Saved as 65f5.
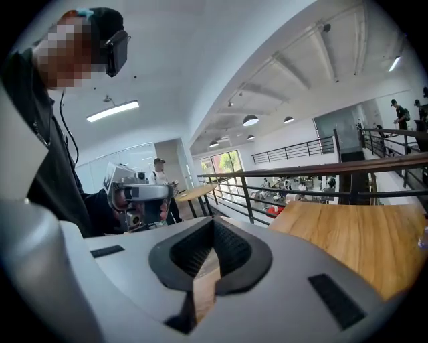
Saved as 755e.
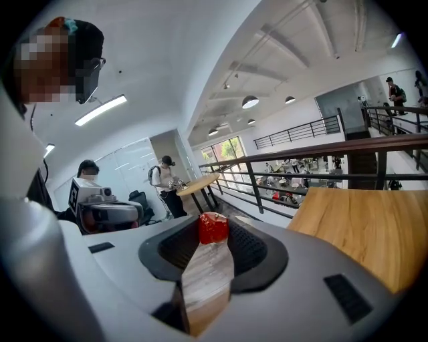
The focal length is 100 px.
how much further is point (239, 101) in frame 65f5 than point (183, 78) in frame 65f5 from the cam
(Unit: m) 1.5 meters.
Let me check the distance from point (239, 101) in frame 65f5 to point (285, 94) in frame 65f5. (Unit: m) 2.1 meters.
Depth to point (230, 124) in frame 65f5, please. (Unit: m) 5.0 meters.
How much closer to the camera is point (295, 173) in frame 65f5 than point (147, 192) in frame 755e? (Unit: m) 1.5 meters.
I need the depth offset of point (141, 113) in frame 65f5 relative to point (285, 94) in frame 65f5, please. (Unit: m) -0.8 meters.
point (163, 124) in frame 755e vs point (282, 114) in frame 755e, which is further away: Point (282, 114) in frame 755e.
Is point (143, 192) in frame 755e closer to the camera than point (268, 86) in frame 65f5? Yes.
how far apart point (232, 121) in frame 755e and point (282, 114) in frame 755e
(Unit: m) 2.7 meters.
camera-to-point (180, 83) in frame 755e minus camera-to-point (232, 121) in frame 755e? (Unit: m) -3.5 meters.
